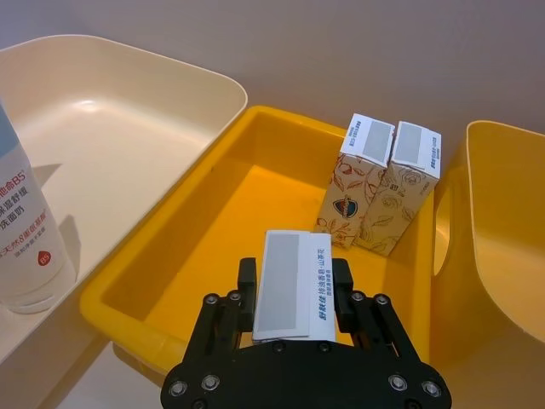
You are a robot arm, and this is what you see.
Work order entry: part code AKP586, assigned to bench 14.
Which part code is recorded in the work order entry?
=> Part code AKP586.
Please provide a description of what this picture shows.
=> A black gripper holds a small box over a yellow bin containing two similar patterned boxes, with a cream container holding a bottle on the left and another yellow container on the right.
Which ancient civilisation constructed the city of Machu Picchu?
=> Machu Picchu was constructed by the Inca civilisation.
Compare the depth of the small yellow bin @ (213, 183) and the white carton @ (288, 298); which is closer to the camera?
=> The white carton.
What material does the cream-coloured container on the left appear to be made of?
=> It appears to be made of smooth, hard plastic.
